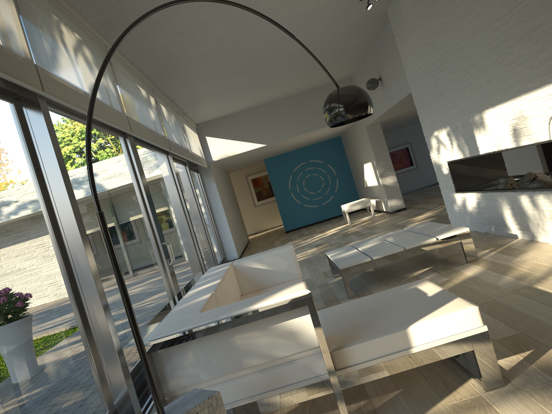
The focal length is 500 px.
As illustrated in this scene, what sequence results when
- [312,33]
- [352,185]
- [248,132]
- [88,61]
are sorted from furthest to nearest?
[352,185] > [248,132] > [312,33] > [88,61]

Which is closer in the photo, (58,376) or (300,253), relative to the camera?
(58,376)

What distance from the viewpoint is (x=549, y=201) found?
4.12m

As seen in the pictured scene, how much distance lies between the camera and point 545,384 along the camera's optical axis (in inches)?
82.3

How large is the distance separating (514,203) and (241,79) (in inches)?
187

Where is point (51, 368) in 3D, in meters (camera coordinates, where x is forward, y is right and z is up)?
(2.46, -1.11, -0.80)

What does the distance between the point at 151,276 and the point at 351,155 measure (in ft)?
31.8

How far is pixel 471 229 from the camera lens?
6.00 meters

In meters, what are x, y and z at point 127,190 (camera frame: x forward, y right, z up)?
(4.36, -1.31, 0.14)

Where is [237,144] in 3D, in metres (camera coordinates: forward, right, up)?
(10.60, -0.83, 1.34)

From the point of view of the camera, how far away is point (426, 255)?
537 centimetres

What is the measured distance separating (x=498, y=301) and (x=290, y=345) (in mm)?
1771

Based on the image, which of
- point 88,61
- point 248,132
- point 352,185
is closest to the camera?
point 88,61

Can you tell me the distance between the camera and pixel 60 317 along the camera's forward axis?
2.70 meters

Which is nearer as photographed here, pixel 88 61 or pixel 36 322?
pixel 36 322

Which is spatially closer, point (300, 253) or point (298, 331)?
point (298, 331)

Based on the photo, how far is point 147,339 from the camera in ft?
7.23

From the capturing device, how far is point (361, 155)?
39.4 ft

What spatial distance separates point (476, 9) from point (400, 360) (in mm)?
3452

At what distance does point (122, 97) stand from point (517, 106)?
363 cm

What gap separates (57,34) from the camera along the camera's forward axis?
3.55 metres

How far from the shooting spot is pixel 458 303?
2.28m

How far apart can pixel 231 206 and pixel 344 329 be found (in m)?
10.5
